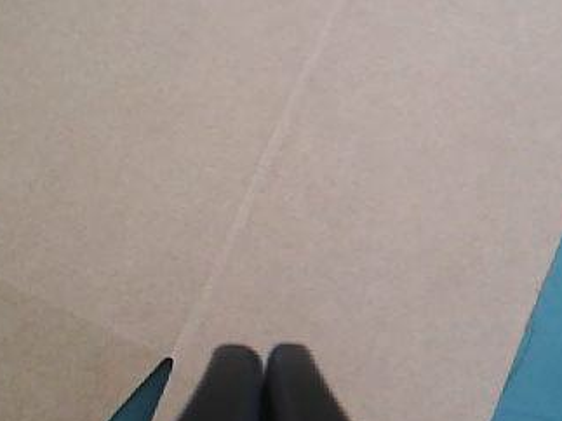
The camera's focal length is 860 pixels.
- distance from camera to the surface at 18,307?
- 10.8 in
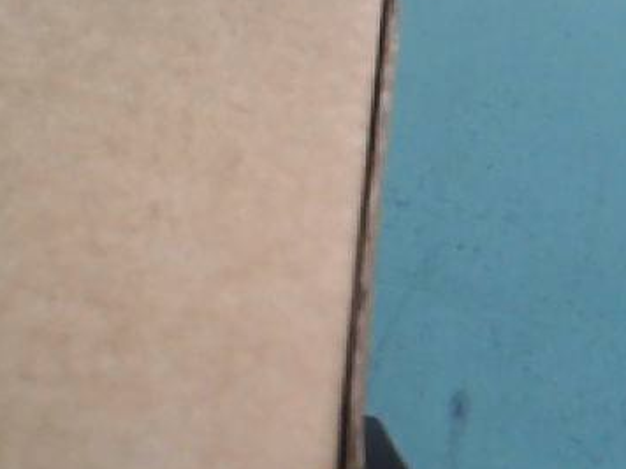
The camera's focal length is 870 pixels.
- distance from camera to the surface at 609,116?
- 13.7 in
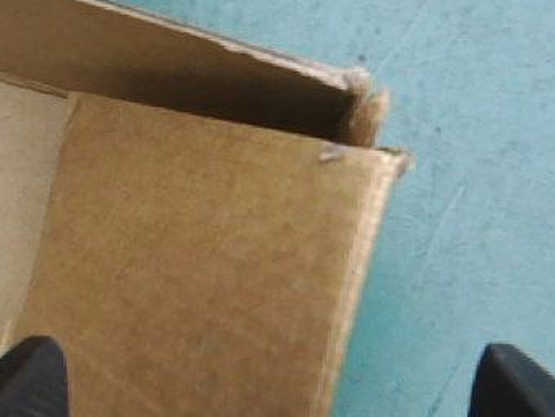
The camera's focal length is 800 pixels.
- distance from camera to the surface at 124,153?
- 7.2 in
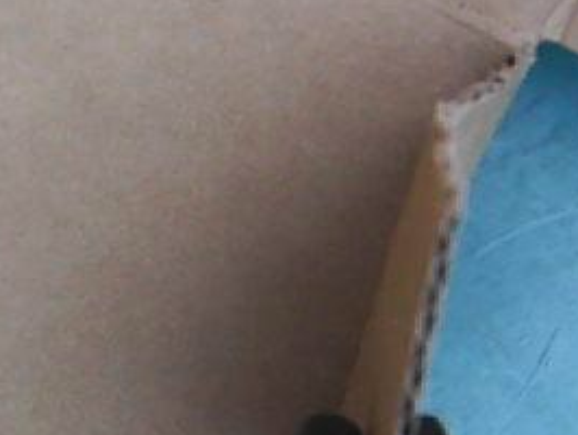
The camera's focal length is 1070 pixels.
- distance from camera to the surface at 396,190?
- 8.7 in
